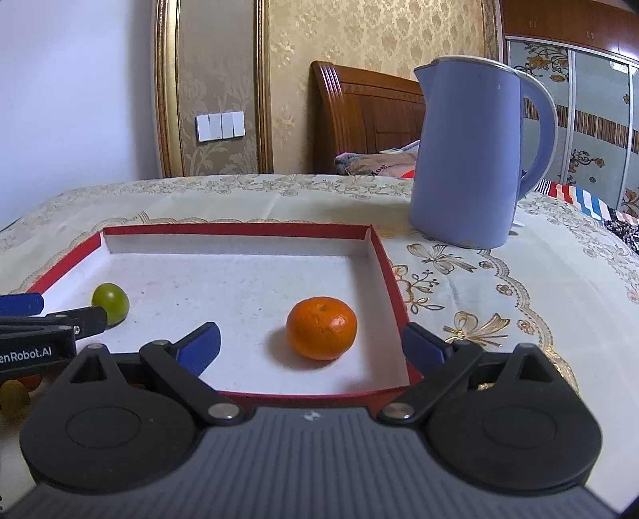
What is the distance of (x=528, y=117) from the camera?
241.7 cm

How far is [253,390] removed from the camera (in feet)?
0.532

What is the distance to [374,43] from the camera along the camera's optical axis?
1215mm

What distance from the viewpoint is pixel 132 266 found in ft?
0.929

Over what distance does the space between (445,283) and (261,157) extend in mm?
939

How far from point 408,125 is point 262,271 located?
1.439m

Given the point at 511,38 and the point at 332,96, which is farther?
the point at 511,38

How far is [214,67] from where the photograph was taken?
81.6 centimetres

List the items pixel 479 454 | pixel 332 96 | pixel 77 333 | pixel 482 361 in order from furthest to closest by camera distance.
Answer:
pixel 332 96
pixel 77 333
pixel 482 361
pixel 479 454

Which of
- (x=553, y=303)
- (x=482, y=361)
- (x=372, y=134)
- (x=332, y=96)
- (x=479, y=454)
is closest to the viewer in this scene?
(x=479, y=454)

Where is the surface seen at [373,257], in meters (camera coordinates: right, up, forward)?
(0.057, -0.004, 0.269)

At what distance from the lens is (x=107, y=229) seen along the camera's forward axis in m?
0.295

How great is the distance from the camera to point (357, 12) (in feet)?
3.551

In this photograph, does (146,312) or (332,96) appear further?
(332,96)

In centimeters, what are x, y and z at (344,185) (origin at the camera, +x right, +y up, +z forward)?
(6.3, 12.5, 54.1)

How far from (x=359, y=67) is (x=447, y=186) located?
3.987 ft

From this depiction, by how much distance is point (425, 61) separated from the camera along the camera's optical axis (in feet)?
4.894

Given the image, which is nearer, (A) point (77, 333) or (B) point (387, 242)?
(A) point (77, 333)

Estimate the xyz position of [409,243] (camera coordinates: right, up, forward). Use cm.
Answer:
(11.3, 1.1, 33.0)

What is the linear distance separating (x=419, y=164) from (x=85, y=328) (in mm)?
393

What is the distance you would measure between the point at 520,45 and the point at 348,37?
2773 millimetres

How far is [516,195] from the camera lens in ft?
1.030

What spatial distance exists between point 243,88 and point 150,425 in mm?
1076
